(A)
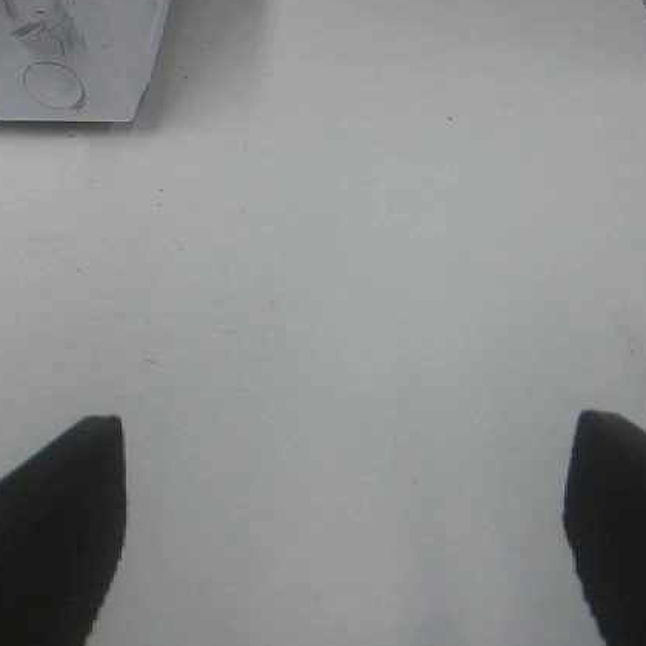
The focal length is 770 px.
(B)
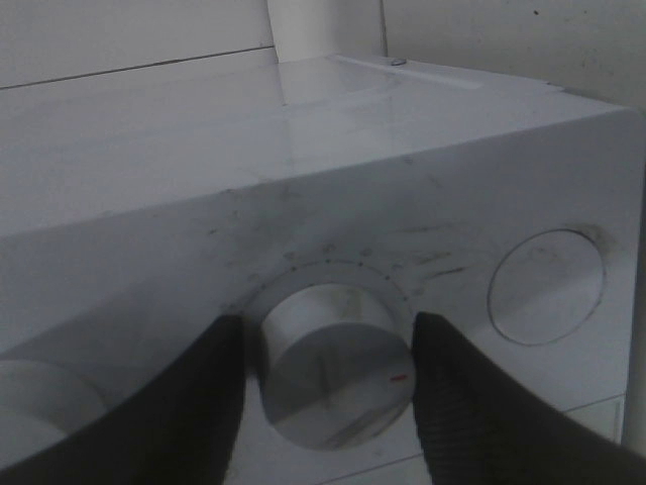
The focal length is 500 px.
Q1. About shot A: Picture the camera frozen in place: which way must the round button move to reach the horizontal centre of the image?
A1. right

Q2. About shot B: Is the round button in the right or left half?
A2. right

